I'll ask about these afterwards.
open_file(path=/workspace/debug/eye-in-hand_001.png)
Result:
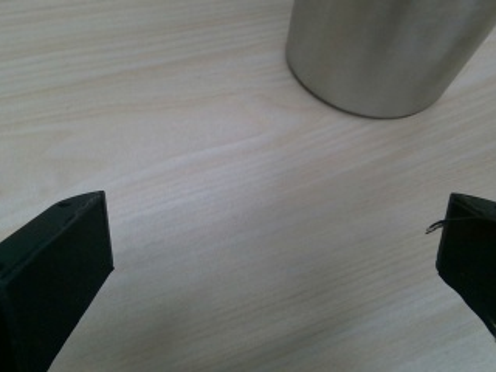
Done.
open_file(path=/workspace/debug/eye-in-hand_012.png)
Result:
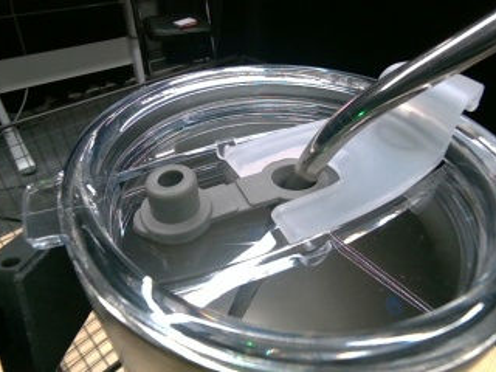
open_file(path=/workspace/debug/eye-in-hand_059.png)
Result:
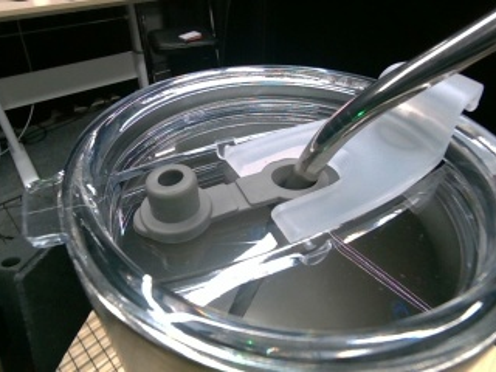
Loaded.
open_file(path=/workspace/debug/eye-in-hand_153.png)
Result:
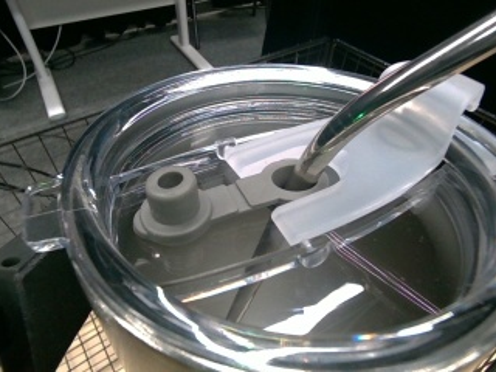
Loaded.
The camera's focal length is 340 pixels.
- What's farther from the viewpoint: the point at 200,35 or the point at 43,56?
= point at 200,35
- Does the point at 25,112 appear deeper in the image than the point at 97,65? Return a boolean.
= False
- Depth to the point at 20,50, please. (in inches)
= 64.2
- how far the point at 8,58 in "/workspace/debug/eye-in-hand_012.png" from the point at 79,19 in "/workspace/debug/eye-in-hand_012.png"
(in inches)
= 15.6
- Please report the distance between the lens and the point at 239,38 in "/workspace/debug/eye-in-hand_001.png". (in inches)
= 8.5
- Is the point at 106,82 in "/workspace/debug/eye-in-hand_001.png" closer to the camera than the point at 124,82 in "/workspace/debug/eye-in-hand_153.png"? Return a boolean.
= True
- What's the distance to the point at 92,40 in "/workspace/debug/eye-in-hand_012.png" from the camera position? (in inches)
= 71.1
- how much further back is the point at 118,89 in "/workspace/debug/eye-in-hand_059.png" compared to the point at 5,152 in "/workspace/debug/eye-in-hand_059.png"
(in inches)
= 15.2
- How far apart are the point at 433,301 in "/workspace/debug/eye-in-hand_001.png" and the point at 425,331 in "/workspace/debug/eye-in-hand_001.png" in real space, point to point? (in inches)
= 0.5
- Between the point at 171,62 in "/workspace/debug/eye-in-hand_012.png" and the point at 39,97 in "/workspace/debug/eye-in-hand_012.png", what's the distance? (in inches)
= 34.0
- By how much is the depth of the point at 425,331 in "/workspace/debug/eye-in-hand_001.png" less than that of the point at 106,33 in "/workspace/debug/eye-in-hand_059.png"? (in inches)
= 64.8
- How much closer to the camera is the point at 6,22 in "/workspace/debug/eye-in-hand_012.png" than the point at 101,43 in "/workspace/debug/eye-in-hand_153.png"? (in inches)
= 15.5
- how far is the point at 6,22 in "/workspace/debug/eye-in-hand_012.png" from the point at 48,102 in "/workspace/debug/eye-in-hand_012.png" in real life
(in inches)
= 21.1
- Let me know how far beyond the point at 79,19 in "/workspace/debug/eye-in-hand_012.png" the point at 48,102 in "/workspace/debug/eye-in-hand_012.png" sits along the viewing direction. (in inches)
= 10.9
